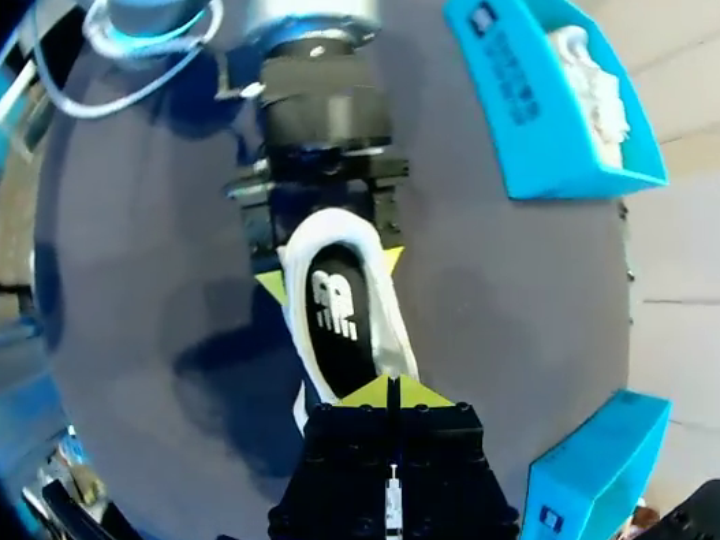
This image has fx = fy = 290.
Question: distance from camera to the spot at pixel (411, 32) in inches?
Answer: 12.1 inches from the camera.

Question: So which is further, the spot at pixel (425, 211) or the spot at pixel (242, 181)?
Answer: The spot at pixel (425, 211) sits farther back.

Question: Tell me which of the spot at pixel (368, 353) and the spot at pixel (472, 212) sits nearer to the lens.
Answer: I'd say the spot at pixel (368, 353).

Question: Estimate depth: the spot at pixel (329, 327). Give it in inches.
Answer: Somewhere near 9.1 inches.

Question: the camera and the spot at pixel (596, 330) more than 6 inches apart? (yes/no)
Answer: Yes

Question: Find the real distance, not the image one, between the spot at pixel (472, 212) and the spot at pixel (596, 330). Give it in inches.
Answer: Straight line: 12.7 inches.

Question: What is the Euclidean distance between the spot at pixel (411, 32) and the spot at pixel (242, 181) in inches?
Answer: 13.5 inches or so.

